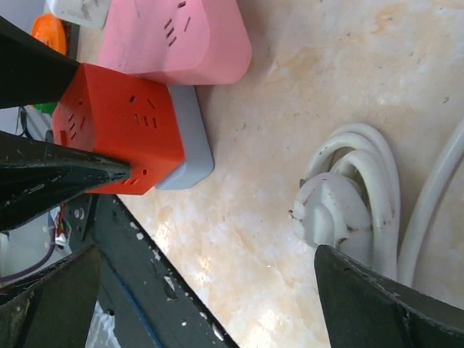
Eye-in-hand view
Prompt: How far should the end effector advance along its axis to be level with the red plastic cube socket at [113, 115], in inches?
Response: 3.5 in

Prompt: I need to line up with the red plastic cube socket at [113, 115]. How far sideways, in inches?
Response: 2.2 in to the left

